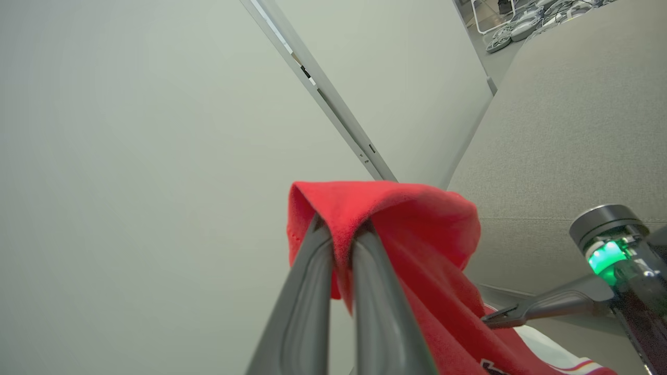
<question>Seen from the camera, which is farther off, the surface at (287,13) or the surface at (167,47)?</question>
<answer>The surface at (287,13)</answer>
<question>Of the two, the surface at (203,321) and the surface at (340,328), which is closest to the camera?</question>
<answer>The surface at (203,321)</answer>
<question>What's the camera depth reading for the surface at (242,160)? [m]</question>
<answer>0.609 metres</answer>
<question>what depth is the surface at (281,59) at
[m]</question>
<answer>0.686 metres</answer>
<question>So how far away from us is the surface at (151,179) in this picture? [m]</question>
<answer>0.490 metres</answer>
<question>Can you measure the surface at (203,321) to the surface at (167,47)? [m]</question>
<answer>0.581 metres</answer>
